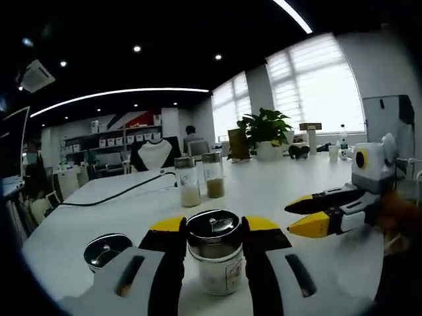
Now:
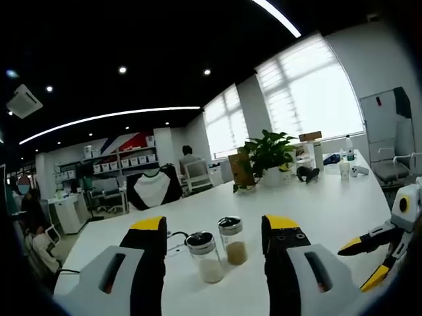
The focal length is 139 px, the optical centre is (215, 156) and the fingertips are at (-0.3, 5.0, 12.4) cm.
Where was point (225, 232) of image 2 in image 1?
[205, 158]
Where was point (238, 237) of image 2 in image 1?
[218, 170]
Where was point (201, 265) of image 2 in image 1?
[182, 191]
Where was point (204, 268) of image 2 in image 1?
[183, 194]
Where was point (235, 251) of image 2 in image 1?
[214, 184]
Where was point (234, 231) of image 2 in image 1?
[212, 157]
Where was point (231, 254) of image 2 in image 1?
[210, 187]
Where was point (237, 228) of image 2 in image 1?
[215, 156]
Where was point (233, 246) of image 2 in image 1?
[213, 181]
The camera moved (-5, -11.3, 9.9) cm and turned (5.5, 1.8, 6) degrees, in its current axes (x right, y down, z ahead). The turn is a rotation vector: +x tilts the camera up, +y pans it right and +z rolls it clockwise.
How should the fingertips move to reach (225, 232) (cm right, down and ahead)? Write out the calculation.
Same point in image 1: (205, 158)
Lens distortion: too large to triangulate
Depth ≈ 25.8 cm
Right of the camera ≈ 2.2 cm
Down from the camera ≈ 15.9 cm
From the fingertips = (right, down, depth) − fingertips = (2.2, 15.9, 25.8) − (-0.3, 5.0, 12.4) = (2.5, 10.9, 13.4) cm
Between the fingers? no
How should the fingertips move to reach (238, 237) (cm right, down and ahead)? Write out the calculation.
Same point in image 1: (218, 170)
Lens distortion: too large to triangulate
Depth ≈ 26.1 cm
Right of the camera ≈ 5.0 cm
Down from the camera ≈ 17.5 cm
From the fingertips = (right, down, depth) − fingertips = (5.0, 17.5, 26.1) − (-0.3, 5.0, 12.4) = (5.3, 12.5, 13.7) cm
Between the fingers? no
